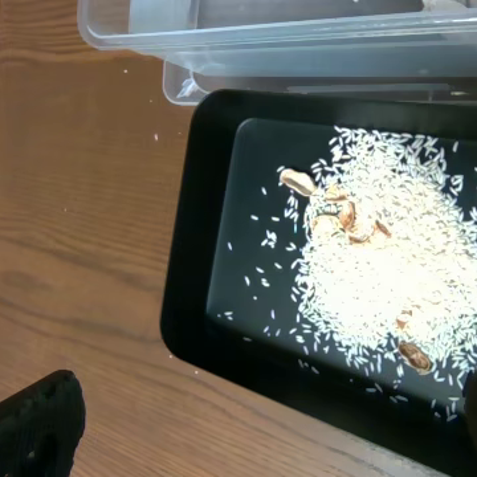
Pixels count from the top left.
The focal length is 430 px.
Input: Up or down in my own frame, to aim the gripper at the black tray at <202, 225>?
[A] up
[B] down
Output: B
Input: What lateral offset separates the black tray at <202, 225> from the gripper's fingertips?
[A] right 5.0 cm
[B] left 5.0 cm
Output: B
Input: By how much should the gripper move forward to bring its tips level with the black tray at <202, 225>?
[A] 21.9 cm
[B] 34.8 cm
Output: A
